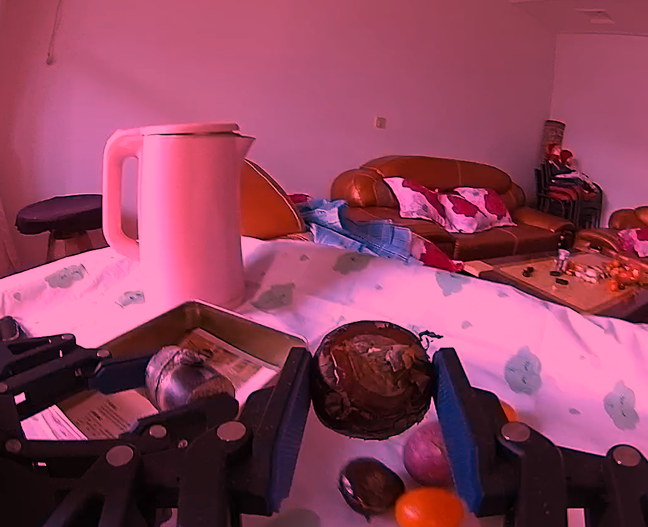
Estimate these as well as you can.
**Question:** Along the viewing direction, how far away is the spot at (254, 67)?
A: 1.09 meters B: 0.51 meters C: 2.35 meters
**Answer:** C

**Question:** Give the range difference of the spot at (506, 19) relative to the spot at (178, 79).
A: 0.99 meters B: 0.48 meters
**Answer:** A

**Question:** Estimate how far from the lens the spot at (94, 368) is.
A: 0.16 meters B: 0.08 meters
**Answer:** A

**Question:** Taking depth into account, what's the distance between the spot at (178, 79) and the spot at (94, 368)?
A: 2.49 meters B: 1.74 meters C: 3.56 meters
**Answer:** A

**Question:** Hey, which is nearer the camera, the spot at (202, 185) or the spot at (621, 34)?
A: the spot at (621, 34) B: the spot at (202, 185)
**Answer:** B

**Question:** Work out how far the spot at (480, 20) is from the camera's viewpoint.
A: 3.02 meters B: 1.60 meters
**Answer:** A

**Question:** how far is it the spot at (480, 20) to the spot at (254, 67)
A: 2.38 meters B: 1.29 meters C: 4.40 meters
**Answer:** A

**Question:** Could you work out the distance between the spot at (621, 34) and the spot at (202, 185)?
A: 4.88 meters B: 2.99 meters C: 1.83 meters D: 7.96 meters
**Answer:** A

